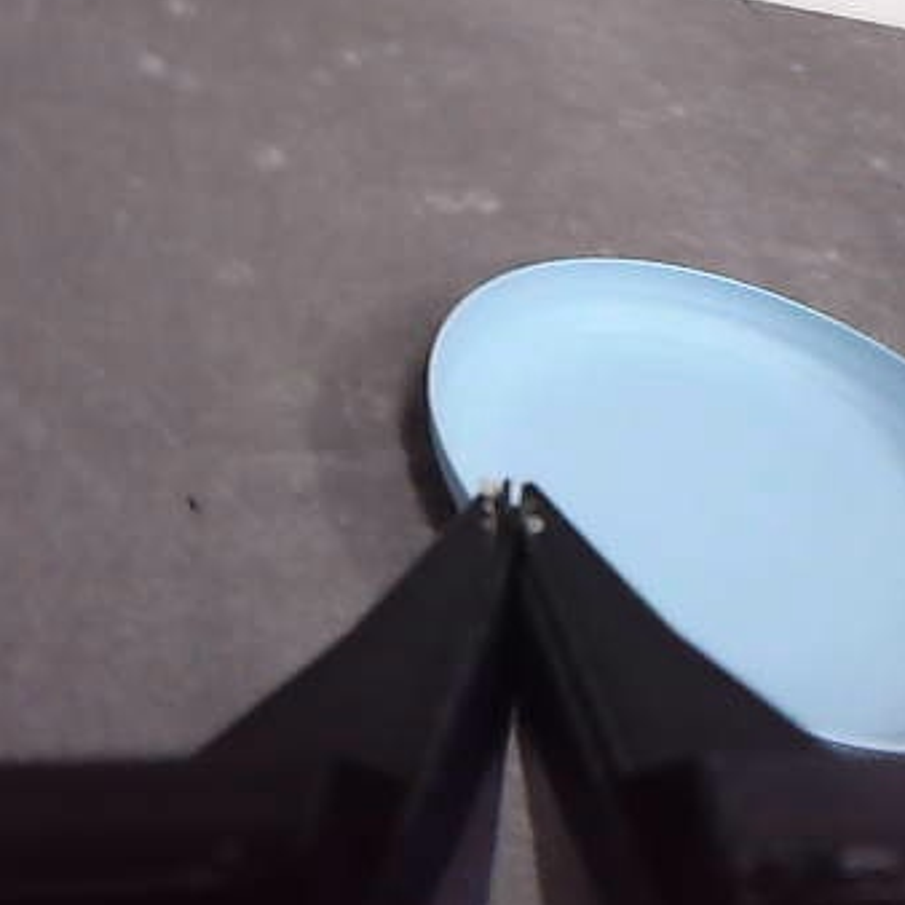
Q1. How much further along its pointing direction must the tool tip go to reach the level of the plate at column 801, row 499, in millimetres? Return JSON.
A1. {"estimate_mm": 215}

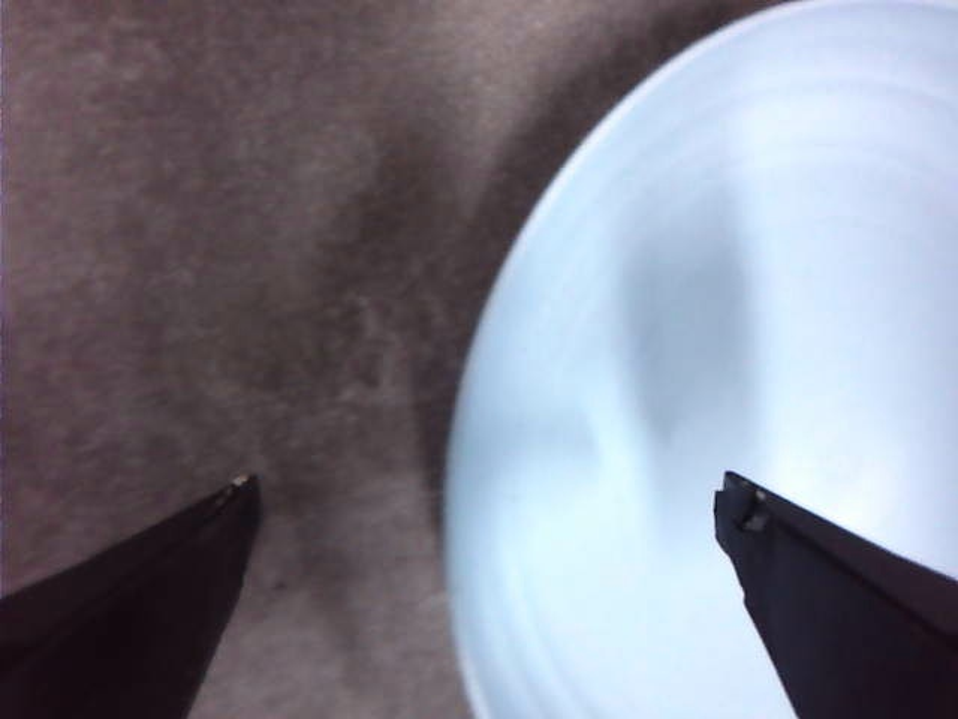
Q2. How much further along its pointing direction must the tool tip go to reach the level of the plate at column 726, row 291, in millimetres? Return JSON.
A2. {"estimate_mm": 41}

